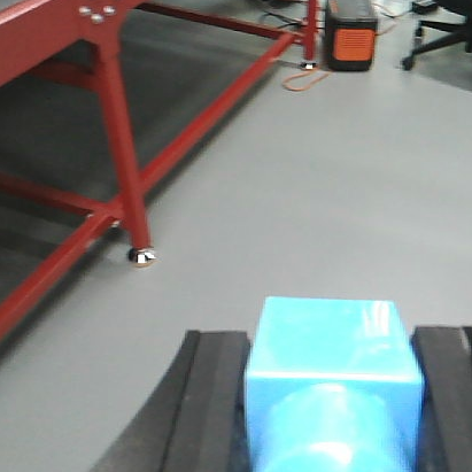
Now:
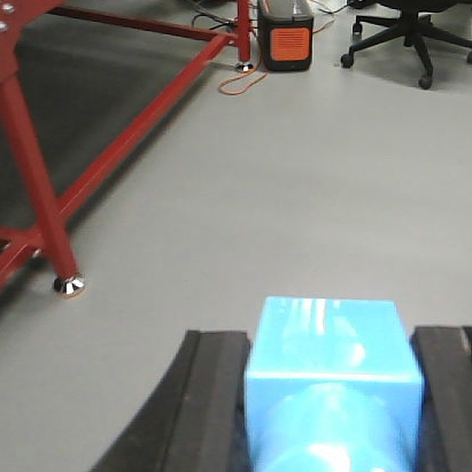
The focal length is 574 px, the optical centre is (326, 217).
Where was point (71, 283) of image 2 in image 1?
[144, 254]
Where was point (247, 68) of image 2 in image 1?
[311, 66]
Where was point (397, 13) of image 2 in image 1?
[461, 19]
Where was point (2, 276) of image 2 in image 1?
[84, 243]
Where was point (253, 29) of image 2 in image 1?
[318, 29]
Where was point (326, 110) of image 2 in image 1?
[385, 110]
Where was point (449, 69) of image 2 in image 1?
out of view
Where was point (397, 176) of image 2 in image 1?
[453, 176]
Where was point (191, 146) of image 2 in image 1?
[255, 136]
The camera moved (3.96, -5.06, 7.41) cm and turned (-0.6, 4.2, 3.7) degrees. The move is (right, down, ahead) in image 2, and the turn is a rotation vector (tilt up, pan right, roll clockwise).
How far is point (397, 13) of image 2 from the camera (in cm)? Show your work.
Match in image 1: (461, 19)
Lens distortion: small
With the camera's turn undone = (461, 19) rotated by (0.6, -4.2, -3.7) degrees = (405, 8)
Shift in x = 405 - 397 = 8 px, too small to triangulate
Depth by eye ≈ 310.5 cm
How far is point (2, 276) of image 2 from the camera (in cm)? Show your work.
Match in image 1: (84, 243)
Lens distortion: too large to triangulate
Depth by eye ≈ 136.5 cm
